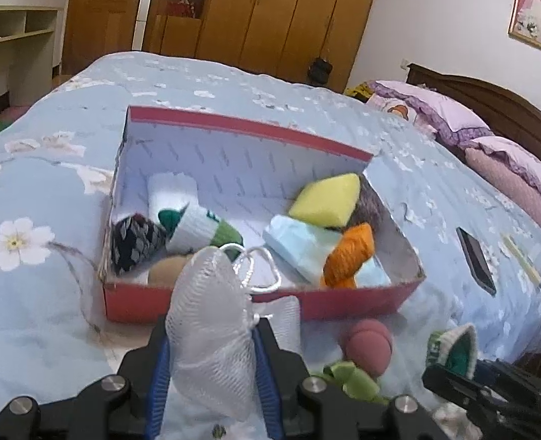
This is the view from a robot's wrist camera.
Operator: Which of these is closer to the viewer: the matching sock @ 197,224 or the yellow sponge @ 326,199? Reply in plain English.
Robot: The matching sock, I think.
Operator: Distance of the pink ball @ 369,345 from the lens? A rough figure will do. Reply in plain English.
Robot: 21 cm from the camera.
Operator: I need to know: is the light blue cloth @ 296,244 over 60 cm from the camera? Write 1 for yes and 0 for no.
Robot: 0
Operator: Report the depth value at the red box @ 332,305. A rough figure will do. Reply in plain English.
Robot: I'd estimate 23 cm.
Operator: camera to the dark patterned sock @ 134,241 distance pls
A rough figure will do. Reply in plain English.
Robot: 21 cm.
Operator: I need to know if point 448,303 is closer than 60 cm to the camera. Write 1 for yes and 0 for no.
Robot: 1
